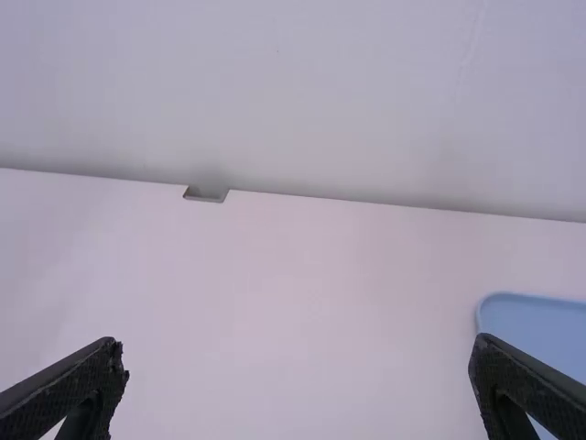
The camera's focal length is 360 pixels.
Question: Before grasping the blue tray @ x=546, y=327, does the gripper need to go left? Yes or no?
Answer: No

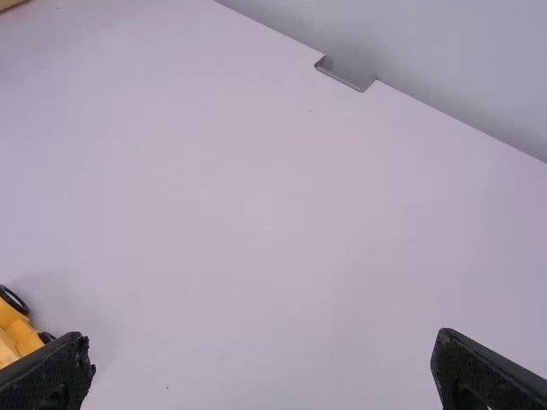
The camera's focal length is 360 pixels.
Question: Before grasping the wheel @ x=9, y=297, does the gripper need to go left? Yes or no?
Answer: Yes

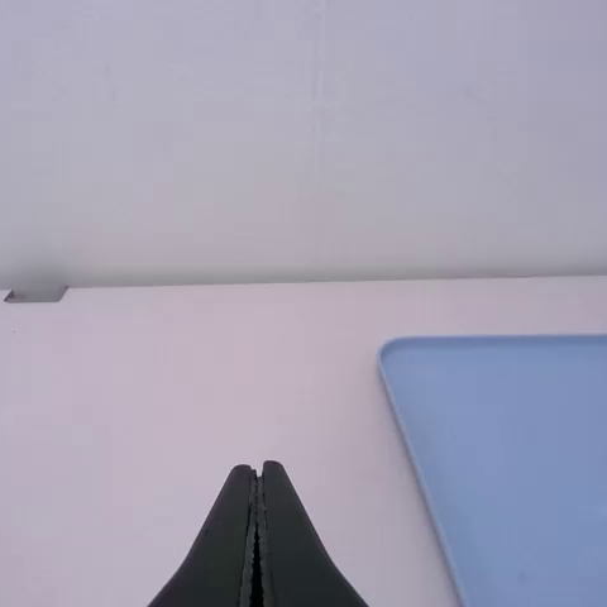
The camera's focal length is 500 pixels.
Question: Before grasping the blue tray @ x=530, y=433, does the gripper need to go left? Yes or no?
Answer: No

